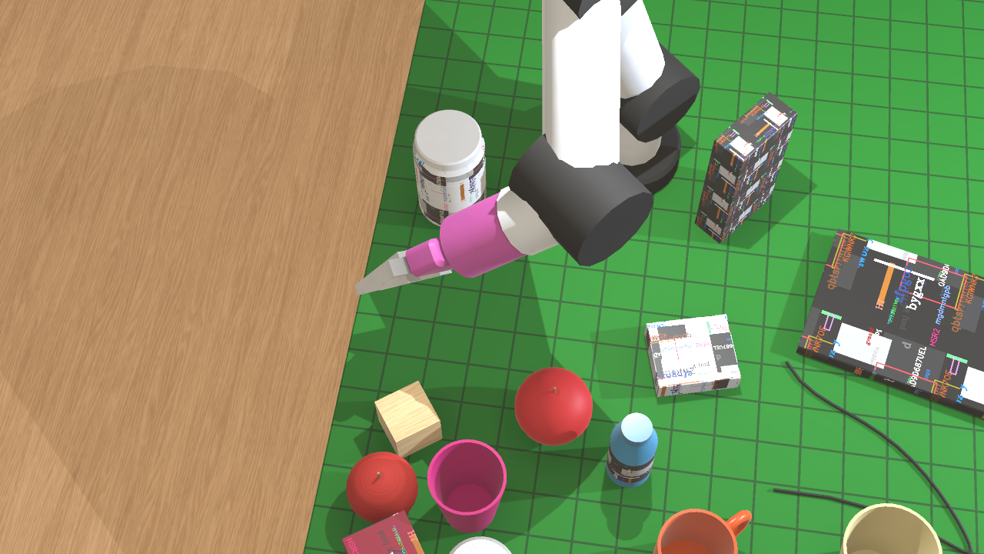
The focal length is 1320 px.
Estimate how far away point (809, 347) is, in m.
1.394
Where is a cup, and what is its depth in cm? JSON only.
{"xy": [467, 483], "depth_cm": 133.7}
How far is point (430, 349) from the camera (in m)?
1.415
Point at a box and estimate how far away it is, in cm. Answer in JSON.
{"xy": [692, 355], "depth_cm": 137.9}
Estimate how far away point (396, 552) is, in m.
1.231
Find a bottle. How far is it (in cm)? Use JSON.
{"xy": [631, 451], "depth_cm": 126.6}
